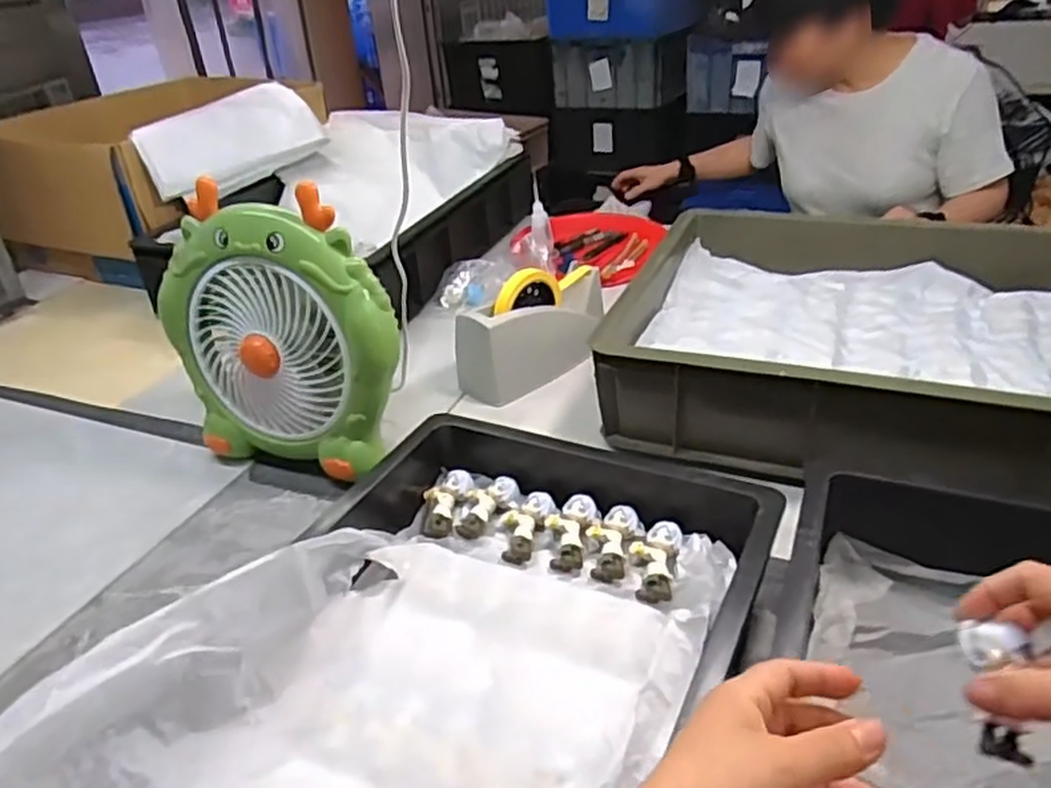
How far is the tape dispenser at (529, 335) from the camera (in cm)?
86.6
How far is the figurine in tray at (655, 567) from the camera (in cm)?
56.6
